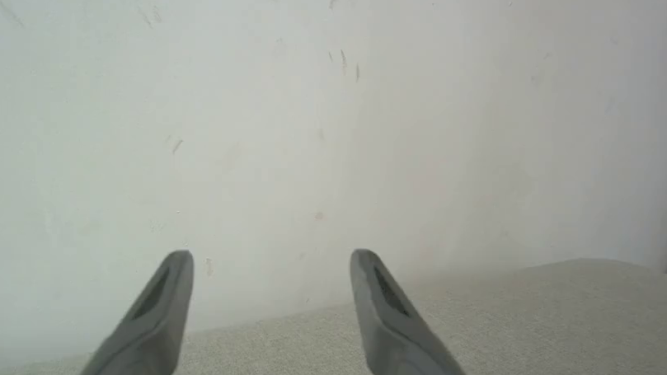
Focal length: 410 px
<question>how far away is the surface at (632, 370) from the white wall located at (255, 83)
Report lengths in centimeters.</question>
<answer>36.7 centimeters or so.</answer>
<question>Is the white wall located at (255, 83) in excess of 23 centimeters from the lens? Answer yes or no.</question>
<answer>yes</answer>
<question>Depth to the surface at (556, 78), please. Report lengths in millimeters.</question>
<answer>557 millimeters or so.</answer>
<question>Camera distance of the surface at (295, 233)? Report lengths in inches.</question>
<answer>Close to 17.3 inches.</answer>
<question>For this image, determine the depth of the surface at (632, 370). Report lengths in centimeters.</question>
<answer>It's about 30.1 centimeters away.</answer>
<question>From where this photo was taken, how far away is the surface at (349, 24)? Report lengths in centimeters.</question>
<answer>39.3 centimeters.</answer>
